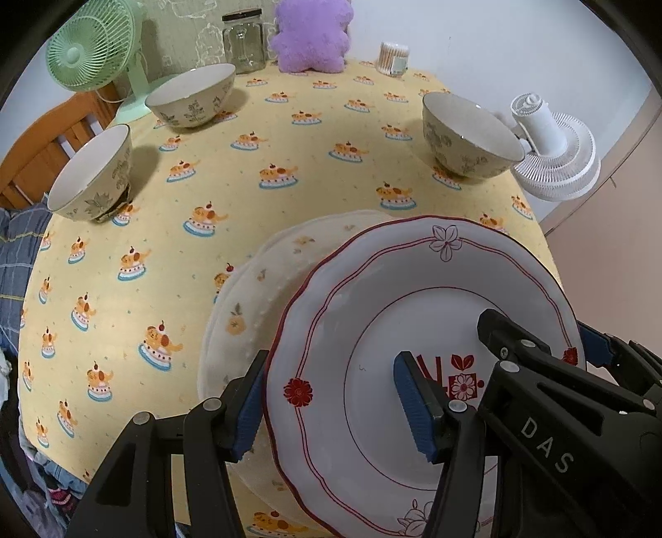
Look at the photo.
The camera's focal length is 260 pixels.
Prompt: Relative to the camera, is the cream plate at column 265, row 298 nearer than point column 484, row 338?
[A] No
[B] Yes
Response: [A] No

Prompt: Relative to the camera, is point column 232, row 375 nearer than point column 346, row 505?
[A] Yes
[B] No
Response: [B] No

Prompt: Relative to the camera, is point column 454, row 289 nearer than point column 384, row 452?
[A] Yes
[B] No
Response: [B] No

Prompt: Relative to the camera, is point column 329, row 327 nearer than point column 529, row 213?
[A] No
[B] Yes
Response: [B] Yes

